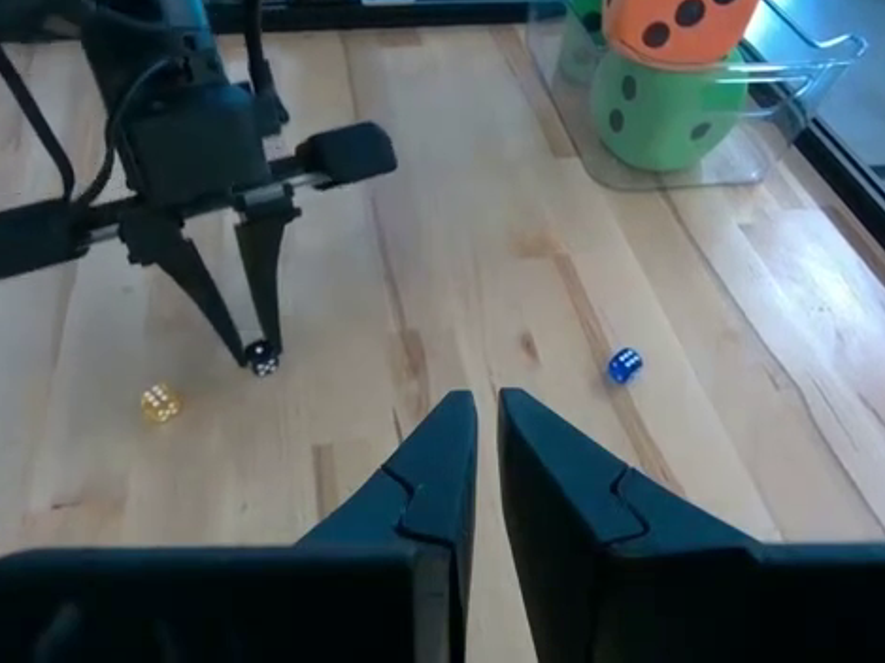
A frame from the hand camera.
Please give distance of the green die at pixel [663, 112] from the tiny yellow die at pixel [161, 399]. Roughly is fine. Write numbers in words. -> fourteen inches
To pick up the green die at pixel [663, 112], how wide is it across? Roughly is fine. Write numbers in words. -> four inches
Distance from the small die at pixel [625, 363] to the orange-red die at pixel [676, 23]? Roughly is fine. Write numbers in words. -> eight inches
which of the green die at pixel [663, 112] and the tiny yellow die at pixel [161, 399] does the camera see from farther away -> the green die
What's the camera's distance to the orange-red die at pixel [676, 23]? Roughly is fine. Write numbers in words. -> fifteen inches
